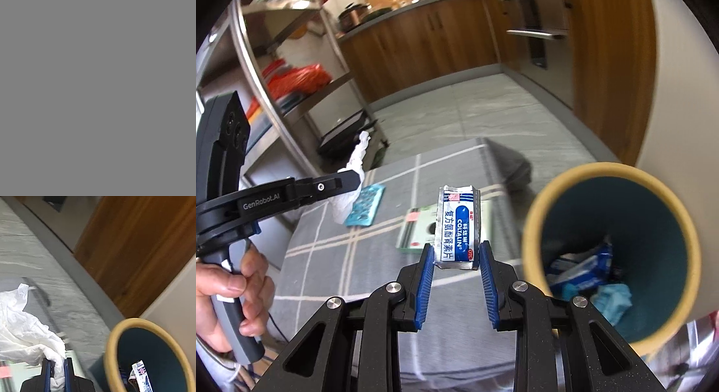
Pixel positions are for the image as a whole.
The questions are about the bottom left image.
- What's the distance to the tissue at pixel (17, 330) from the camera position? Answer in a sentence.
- The distance between the lens and the tissue at pixel (17, 330) is 11.6 centimeters.
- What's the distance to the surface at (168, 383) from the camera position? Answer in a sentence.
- The surface at (168, 383) is at a depth of 42.7 centimeters.
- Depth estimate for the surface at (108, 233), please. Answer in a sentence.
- The range from the camera to the surface at (108, 233) is 69.2 centimeters.
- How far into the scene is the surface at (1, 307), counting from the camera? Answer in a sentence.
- The camera is separated from the surface at (1, 307) by 12.6 centimeters.
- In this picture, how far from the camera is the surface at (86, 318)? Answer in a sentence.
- The surface at (86, 318) appears at a camera distance of 74.1 centimeters.
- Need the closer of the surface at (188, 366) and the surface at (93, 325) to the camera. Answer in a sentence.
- When the surface at (188, 366) and the surface at (93, 325) are compared by distance to the camera, the closer is the surface at (188, 366).
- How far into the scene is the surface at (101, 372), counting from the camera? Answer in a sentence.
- The z-distance from the camera to the surface at (101, 372) is 33.4 centimeters.
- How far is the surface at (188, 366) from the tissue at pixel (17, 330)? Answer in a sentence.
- The surface at (188, 366) and the tissue at pixel (17, 330) sit about 43.5 centimeters from each other.
